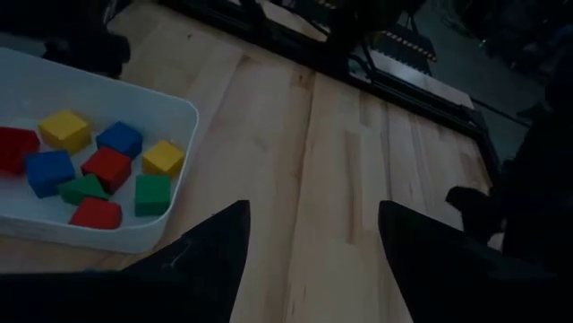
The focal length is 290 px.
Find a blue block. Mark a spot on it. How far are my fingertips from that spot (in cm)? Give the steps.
Where the fingertips would meet: pixel (317, 212), depth ≈ 10.9 cm
Blue block: pixel (50, 171), depth ≈ 26.1 cm
Ahead = object depth - fingertip depth = 26.1 - 10.9 = 15.2 cm
Right of the fingertips ≈ -22.7 cm
Down from the fingertips ≈ -1.0 cm
Straight-line distance = √(ahead² + right² + down²) = √(15.2² + (-22.7)² + (-1.0)²) = 27.3 cm
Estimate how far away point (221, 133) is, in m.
0.392
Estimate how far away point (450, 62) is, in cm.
326.1
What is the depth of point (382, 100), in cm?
58.7
